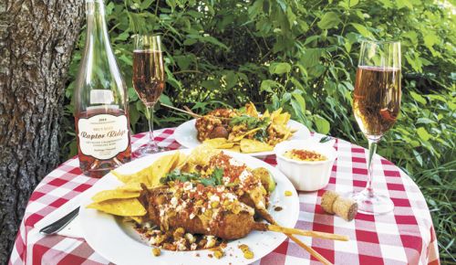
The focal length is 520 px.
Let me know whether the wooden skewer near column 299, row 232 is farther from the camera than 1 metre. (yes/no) no
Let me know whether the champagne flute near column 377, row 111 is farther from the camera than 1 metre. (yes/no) no
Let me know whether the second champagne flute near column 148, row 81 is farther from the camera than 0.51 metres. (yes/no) yes
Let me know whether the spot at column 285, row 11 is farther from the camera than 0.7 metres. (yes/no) yes
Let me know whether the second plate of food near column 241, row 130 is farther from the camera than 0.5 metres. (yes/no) yes
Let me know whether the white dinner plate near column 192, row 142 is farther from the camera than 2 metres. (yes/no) no
